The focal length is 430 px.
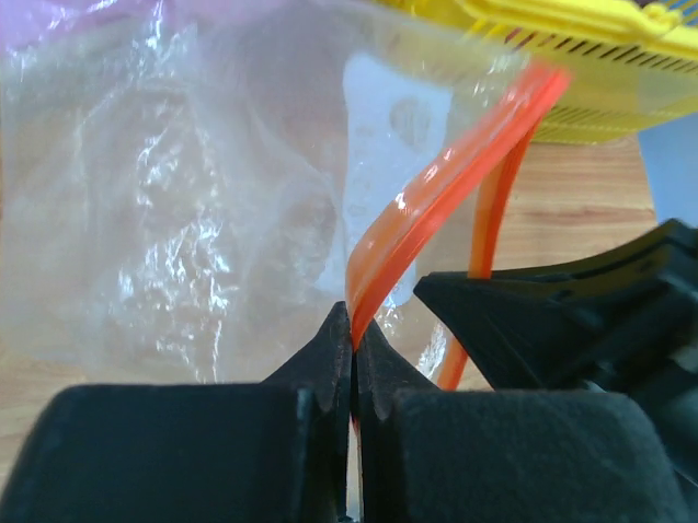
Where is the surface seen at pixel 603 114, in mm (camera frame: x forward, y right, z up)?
(448, 271, 157)

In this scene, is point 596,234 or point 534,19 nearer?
point 534,19

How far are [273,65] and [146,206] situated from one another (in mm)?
177

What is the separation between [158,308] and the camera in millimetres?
334

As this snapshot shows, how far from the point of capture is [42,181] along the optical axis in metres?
0.329

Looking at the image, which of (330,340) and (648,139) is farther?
(648,139)

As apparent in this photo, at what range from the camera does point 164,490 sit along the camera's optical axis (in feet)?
0.097

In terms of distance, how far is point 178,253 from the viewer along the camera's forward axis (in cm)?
35.0

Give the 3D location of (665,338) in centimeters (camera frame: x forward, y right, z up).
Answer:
(14.8, 11.3, -2.7)

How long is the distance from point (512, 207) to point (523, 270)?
33.3cm

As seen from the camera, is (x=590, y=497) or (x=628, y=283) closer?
(x=590, y=497)

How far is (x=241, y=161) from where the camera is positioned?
38.7cm

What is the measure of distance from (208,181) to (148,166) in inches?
1.94

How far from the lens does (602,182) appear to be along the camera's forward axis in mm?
587

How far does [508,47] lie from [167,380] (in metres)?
0.345

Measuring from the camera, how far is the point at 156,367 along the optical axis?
12.83 inches

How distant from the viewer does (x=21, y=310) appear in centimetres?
31.0

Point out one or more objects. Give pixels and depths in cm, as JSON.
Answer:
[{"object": "bag", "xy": [186, 196], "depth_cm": 36.4}]
